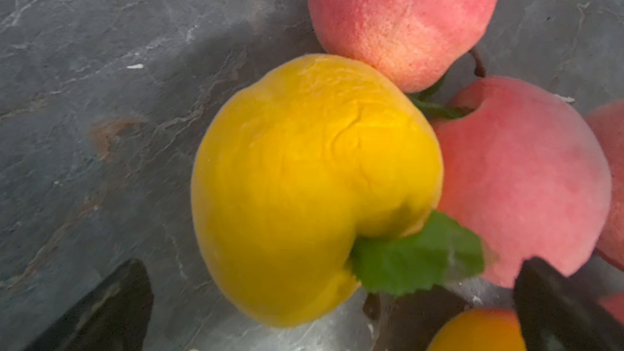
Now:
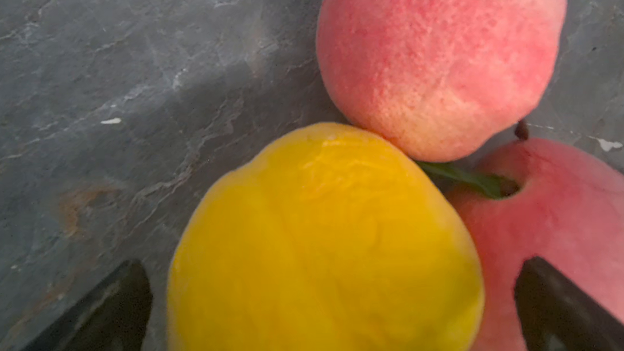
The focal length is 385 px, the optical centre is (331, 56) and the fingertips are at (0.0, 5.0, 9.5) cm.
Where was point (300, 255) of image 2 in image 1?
[301, 128]
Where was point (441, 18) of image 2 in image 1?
out of view
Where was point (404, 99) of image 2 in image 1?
[380, 28]
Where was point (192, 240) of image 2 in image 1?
[213, 131]
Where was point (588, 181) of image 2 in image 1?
[529, 96]
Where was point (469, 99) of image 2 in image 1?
[429, 24]
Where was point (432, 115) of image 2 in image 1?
[401, 39]
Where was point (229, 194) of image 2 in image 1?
[241, 98]
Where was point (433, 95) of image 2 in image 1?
[401, 22]
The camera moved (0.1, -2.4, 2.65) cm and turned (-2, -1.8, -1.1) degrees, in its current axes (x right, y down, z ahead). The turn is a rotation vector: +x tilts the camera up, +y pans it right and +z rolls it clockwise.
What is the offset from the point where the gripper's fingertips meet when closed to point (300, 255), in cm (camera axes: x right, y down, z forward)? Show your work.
In image 1: (301, 128)
Lens distortion: small
Without the rotation = (301, 128) rotated by (2, 1.8, 1.1) degrees = (312, 114)
Shift in y = 114 − 255 = -141 px
Pixels from centre = 114 − 56 = 58 px
Depth = (focal length × move down − pixels from centre × move ahead) / shift = (385 × (-2.4) − 58 × 2.65) / (-141) = (-924 − 153.7) / (-141) = -1077.7 / (-141) = 7.6 cm
Right of the camera ≈ -0.6 cm
Down from the camera ≈ 3.7 cm
From the fingertips = (right, down, depth) − fingertips = (-0.6, 3.7, 7.6) − (0.0, 5.0, 9.5) = (-0.6, -1.3, -1.9) cm
Between the fingers? no
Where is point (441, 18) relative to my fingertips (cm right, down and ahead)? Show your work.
In image 1: out of view, so can't triangulate
Depth ≈ 9.8 cm
Right of the camera = (x − centre x) × depth / focal length = (441 − 331) × 9.8 / 385 = 2.8 cm
Down from the camera = (y − centre y) × depth / focal length = (18 − 56) × 9.8 / 385 = -1.0 cm
From the fingertips = (right, down, depth) − fingertips = (2.8, -1.0, 9.8) − (0.0, 5.0, 9.5) = (2.8, -6.0, 0.3) cm
Between the fingers? no
